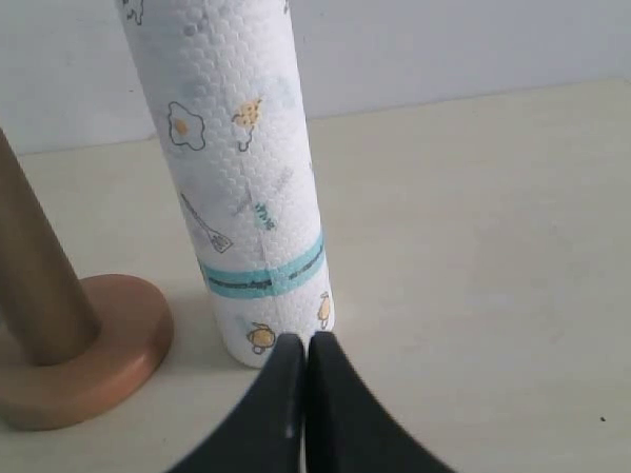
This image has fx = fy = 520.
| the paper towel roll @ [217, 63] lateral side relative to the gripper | left |
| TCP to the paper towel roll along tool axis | 0.15 metres |
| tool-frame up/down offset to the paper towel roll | up: 0.06 metres |
